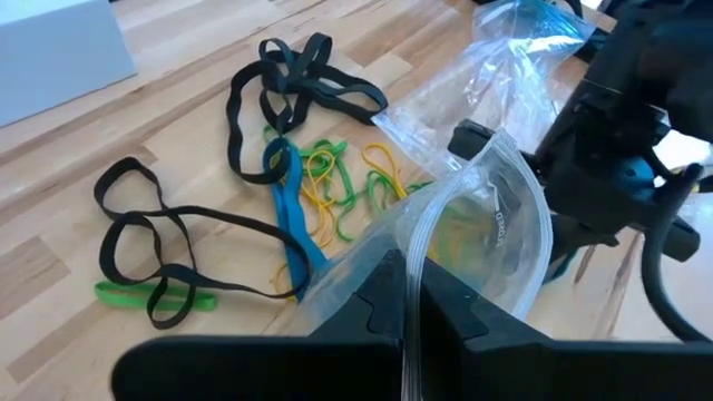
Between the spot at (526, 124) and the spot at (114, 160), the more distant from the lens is the spot at (526, 124).
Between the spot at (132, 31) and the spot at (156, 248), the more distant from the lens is the spot at (132, 31).
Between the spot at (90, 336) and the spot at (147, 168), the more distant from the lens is the spot at (147, 168).
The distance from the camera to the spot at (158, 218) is 294 mm.
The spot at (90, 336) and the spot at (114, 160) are 154 mm apart.
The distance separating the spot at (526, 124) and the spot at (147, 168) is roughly 400 mm.
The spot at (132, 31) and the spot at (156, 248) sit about 295 mm from each other.
